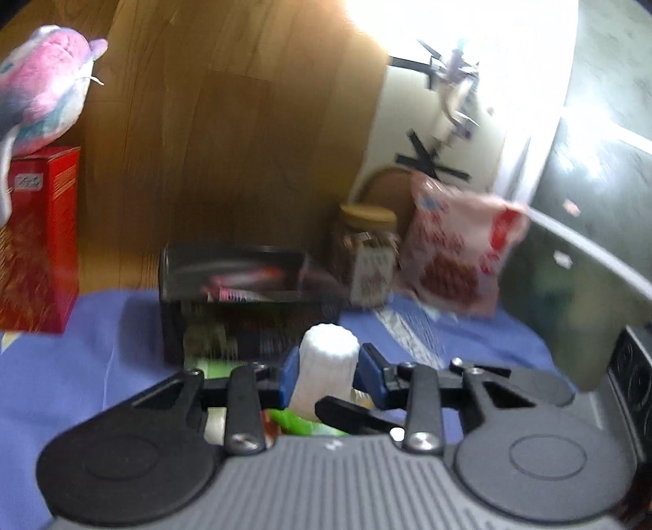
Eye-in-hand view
Operator: How much farther from the camera is the point at 400,63 than the point at 155,485? A rough figure will do.
Robot: 357 millimeters more distance.
Operator: For this image, determine the depth of the point at 212,111. A rough figure will do.
Robot: Looks like 315 millimeters.
Operator: distance camera the point at 457,330
A rough figure will do.
Robot: The camera is 473 millimeters from the point at 457,330.
Operator: How far is the point at 155,485 from the point at 212,111? A rough figure will do.
Robot: It's about 389 millimeters.
